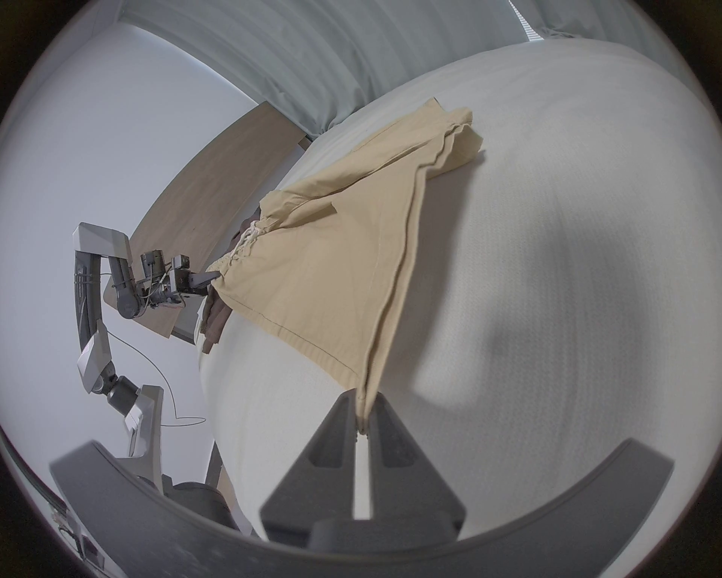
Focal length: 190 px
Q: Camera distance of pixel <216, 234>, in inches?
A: ~32.2 in.
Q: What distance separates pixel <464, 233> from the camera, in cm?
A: ~12.0 cm.
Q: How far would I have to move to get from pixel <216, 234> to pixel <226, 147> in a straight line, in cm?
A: ~52.3 cm.
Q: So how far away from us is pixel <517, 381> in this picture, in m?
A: ~0.067 m.
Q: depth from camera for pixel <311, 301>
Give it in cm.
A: ~17.9 cm.
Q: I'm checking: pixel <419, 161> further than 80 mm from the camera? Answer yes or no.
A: Yes.
